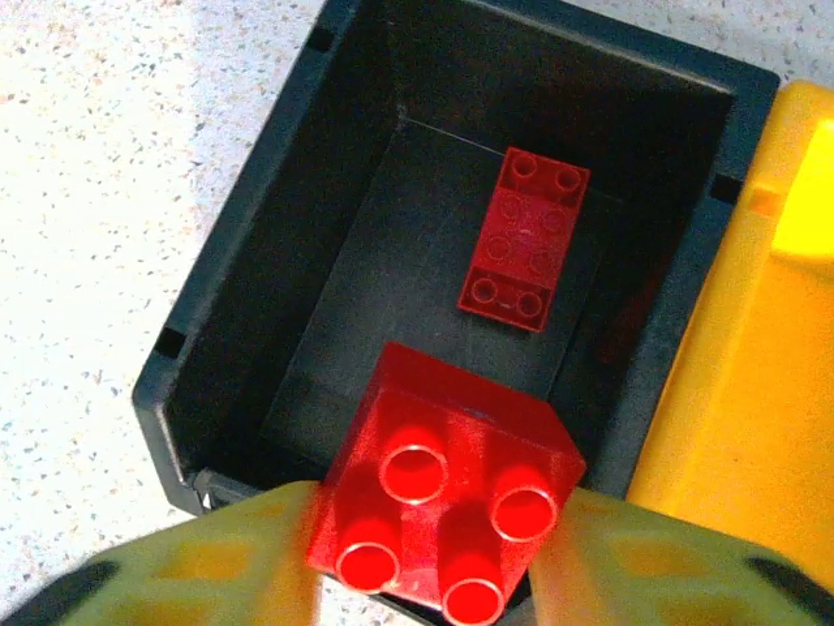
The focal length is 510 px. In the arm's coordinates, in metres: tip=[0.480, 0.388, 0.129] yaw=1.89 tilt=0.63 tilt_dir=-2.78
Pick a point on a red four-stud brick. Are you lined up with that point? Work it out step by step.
Red four-stud brick: pixel (443, 502)
Going straight down, the gripper lands at: (426, 507)
Gap right in the picture ≈ 0.003 m
Gap up in the picture ≈ 0.004 m
Picture right, in the arm's axes = (cos(yaw), sin(yaw)) = (cos(1.89), sin(1.89)) = (-0.314, 0.949)
Picture up, in the arm's axes = (-sin(yaw), cos(yaw)) = (-0.949, -0.314)
Move = gap right × picture right + gap up × picture up = 0.003 × (-0.314, 0.949) + 0.004 × (-0.949, -0.314) = (-0.005, 0.002) m
New position = tip + move = (0.480, 0.388) + (-0.005, 0.002) = (0.475, 0.390) m
Distance to move = √((-0.005)² + 0.002²) = 0.005 m
Lined up (within 0.02 m)? 0.005 < 0.02, so yes
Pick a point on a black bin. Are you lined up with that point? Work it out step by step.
Black bin: pixel (228, 307)
Going straight down, the gripper lands at: (426, 507)
Gap right in the picture ≈ -0.055 m
Gap up in the picture ≈ 0.045 m
Picture right, in the arm's axes = (cos(yaw), sin(yaw)) = (cos(1.89), sin(1.89)) = (-0.314, 0.949)
Picture up, in the arm's axes = (-sin(yaw), cos(yaw)) = (-0.949, -0.314)
Move = gap right × picture right + gap up × picture up = -0.055 × (-0.314, 0.949) + 0.045 × (-0.949, -0.314) = (-0.025, -0.066) m
New position = tip + move = (0.480, 0.388) + (-0.025, -0.066) = (0.455, 0.322) m
Distance to move = √((-0.025)² + (-0.066)²) = 0.071 m
Lined up (within 0.02 m)? 0.071 ≥ 0.02, so no
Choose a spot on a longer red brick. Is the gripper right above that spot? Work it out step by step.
Longer red brick: pixel (525, 239)
Going straight down, the gripper lands at: (426, 507)
Gap right in the picture ≈ 0.034 m
Gap up in the picture ≈ 0.077 m
Picture right, in the arm's axes = (cos(yaw), sin(yaw)) = (cos(1.89), sin(1.89)) = (-0.314, 0.949)
Picture up, in the arm's axes = (-sin(yaw), cos(yaw)) = (-0.949, -0.314)
Move = gap right × picture right + gap up × picture up = 0.034 × (-0.314, 0.949) + 0.077 × (-0.949, -0.314) = (-0.084, 0.008) m
New position = tip + move = (0.480, 0.388) + (-0.084, 0.008) = (0.396, 0.396) m
Distance to move = √((-0.084)² + 0.008²) = 0.084 m
Lined up (within 0.02 m)? 0.084 ≥ 0.02, so no
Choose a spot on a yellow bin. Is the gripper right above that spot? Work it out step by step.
Yellow bin: pixel (769, 378)
Going straight down, the gripper lands at: (426, 507)
Gap right in the picture ≈ 0.127 m
Gap up in the picture ≈ 0.028 m
Picture right, in the arm's axes = (cos(yaw), sin(yaw)) = (cos(1.89), sin(1.89)) = (-0.314, 0.949)
Picture up, in the arm's axes = (-sin(yaw), cos(yaw)) = (-0.949, -0.314)
Move = gap right × picture right + gap up × picture up = 0.127 × (-0.314, 0.949) + 0.028 × (-0.949, -0.314) = (-0.066, 0.112) m
New position = tip + move = (0.480, 0.388) + (-0.066, 0.112) = (0.414, 0.500) m
Distance to move = √((-0.066)² + 0.112²) = 0.130 m
Lined up (within 0.02 m)? 0.130 ≥ 0.02, so no
